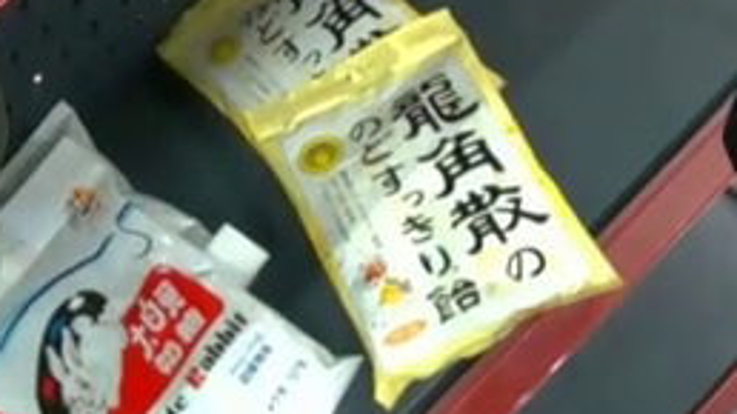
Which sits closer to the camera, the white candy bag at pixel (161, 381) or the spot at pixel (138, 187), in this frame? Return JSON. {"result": "white candy bag at pixel (161, 381)"}
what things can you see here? two yellow and white candy bags, a white rabbit bag, a dark shelf with red edging
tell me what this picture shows bags of candy with asian writing on them are sitting on a dark shelf with a red edge.
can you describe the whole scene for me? a dark shelf with a red front edge holds some packaged candy. two matching yellow and white bags with big black japanese writing overlap each other, one mostly behind the other. to the left is a white bag with a rabbit picture and a red label, partly cut off by the edge of the photo.
